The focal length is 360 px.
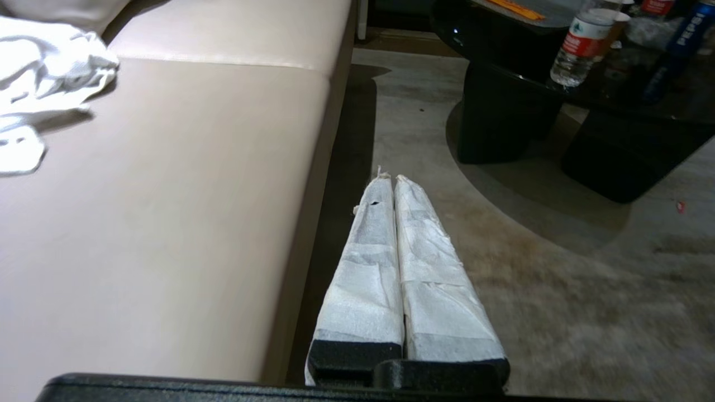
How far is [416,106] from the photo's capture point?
4.984 feet

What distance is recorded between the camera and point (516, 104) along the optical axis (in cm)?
106.3

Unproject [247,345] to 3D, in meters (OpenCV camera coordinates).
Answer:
(-0.098, 0.123, 0.324)

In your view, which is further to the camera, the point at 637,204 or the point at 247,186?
the point at 637,204

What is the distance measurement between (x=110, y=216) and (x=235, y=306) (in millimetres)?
189

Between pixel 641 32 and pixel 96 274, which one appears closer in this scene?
pixel 96 274

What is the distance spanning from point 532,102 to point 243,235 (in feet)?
3.209

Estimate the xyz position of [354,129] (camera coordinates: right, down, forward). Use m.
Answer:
(-0.006, -0.299, 1.365)

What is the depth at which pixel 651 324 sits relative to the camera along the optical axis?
2.794 ft

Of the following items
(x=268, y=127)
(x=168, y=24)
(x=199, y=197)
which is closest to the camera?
(x=199, y=197)

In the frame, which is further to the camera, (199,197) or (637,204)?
(637,204)

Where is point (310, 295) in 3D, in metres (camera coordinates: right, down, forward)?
(-0.109, 0.205, 0.852)

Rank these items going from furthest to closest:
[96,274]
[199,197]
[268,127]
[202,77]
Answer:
[202,77] → [268,127] → [199,197] → [96,274]

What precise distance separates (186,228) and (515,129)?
1.060 metres

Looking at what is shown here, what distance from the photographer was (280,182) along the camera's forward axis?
1.565 ft

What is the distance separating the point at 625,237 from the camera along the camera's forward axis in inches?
41.40

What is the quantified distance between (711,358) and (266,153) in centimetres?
104.8

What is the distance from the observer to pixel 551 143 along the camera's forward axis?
1.368 meters

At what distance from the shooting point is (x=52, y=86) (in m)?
0.553

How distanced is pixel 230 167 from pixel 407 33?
196.4 cm

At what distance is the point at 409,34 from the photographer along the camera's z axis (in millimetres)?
2107

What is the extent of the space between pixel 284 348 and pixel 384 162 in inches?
35.39

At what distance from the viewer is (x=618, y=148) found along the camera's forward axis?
1.075m
